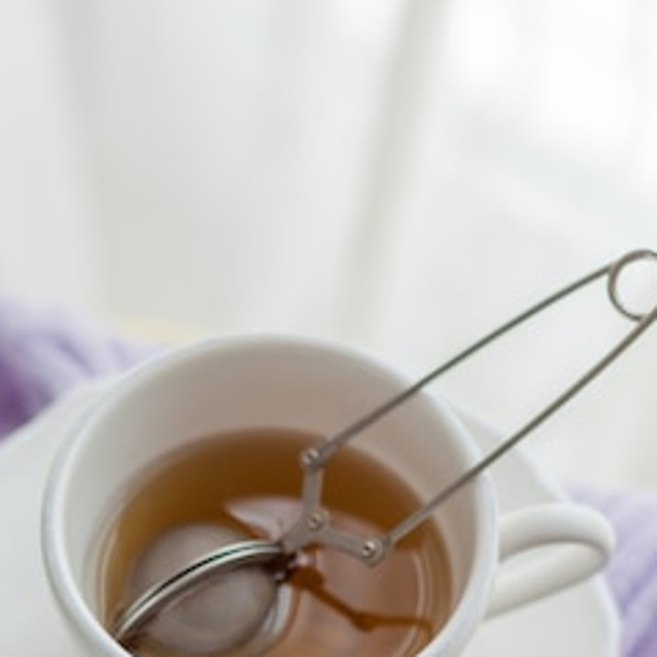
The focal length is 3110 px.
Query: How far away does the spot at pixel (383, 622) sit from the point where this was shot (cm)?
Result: about 63.6 cm
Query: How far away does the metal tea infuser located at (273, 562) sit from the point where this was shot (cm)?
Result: about 63.1 cm
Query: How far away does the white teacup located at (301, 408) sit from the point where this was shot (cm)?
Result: about 64.9 cm
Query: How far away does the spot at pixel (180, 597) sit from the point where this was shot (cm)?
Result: about 62.0 cm
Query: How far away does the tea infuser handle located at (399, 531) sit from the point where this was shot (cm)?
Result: about 62.5 cm
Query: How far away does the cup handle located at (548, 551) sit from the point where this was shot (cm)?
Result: about 64.7 cm
